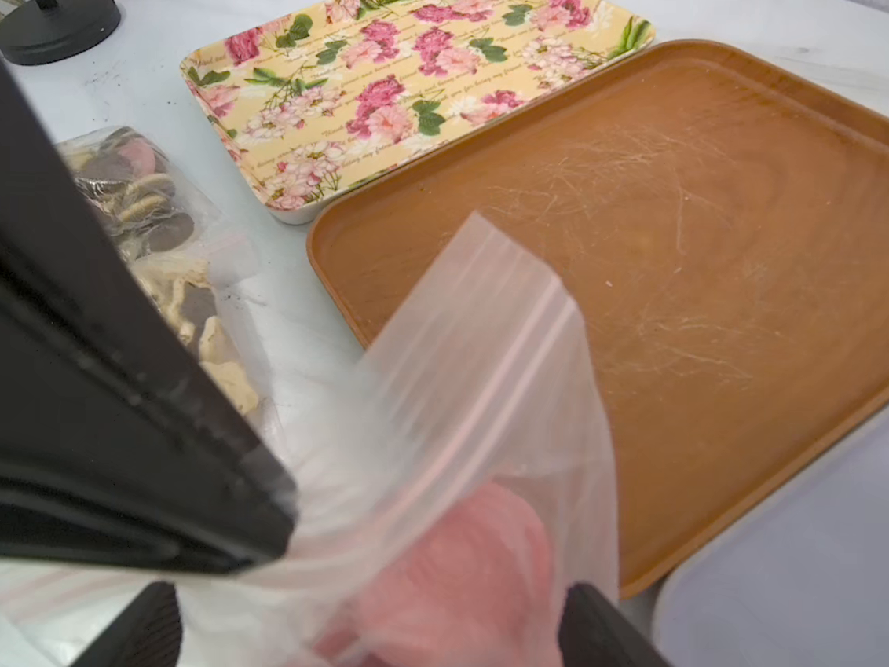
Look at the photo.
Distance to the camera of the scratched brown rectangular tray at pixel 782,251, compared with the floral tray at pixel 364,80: closer.
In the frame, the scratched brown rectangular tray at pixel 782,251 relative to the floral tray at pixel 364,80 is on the right.
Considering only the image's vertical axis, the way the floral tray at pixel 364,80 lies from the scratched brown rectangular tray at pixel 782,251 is up.
